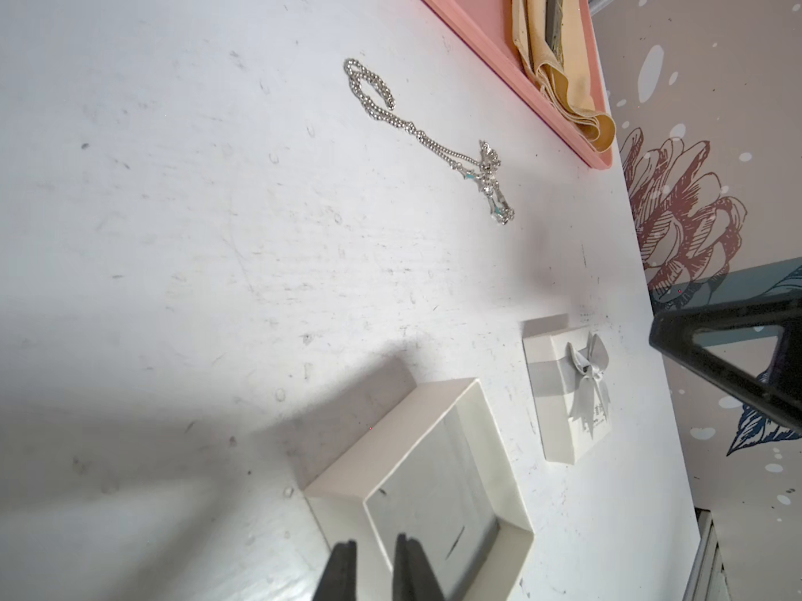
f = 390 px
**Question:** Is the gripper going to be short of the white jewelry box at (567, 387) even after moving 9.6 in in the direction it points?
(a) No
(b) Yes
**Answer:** a

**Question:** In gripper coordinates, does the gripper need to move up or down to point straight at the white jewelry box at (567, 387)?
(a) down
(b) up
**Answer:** a

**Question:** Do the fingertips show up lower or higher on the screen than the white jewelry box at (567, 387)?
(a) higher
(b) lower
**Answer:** b

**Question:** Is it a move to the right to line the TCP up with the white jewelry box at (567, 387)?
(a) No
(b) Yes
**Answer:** b

